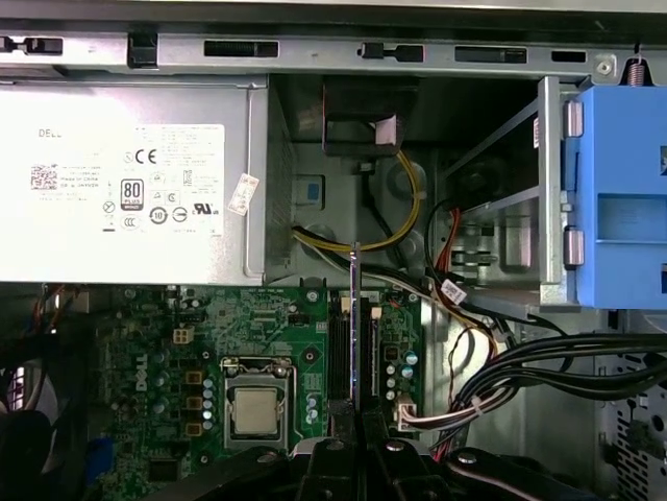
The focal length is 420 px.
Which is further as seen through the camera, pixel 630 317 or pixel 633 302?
pixel 630 317

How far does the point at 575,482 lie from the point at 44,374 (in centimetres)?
37.1

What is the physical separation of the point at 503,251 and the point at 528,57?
0.179 metres

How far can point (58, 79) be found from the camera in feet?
0.515

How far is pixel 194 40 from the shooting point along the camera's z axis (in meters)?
0.149

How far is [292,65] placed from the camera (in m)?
0.150

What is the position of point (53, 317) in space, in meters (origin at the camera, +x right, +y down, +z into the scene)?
(-0.166, 0.038, 0.244)

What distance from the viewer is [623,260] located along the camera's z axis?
0.146m

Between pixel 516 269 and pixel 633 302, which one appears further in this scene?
pixel 516 269

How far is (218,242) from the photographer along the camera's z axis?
15.7 cm

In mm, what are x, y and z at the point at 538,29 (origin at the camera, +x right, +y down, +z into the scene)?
(75, -81, 148)

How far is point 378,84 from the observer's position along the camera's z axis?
6.21 inches

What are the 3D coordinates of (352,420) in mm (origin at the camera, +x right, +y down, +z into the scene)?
(7, 54, 134)

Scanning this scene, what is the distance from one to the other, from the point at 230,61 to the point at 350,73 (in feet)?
0.145

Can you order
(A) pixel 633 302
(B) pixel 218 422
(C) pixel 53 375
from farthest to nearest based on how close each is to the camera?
(B) pixel 218 422 > (C) pixel 53 375 > (A) pixel 633 302

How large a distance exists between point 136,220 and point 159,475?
0.730ft

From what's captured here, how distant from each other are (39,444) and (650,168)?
296mm

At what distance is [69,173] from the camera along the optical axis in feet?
0.516

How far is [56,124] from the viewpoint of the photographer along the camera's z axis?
0.157 meters

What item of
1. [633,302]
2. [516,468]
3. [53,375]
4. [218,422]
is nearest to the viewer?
[516,468]

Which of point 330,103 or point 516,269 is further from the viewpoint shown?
point 516,269

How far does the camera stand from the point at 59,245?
15.7cm
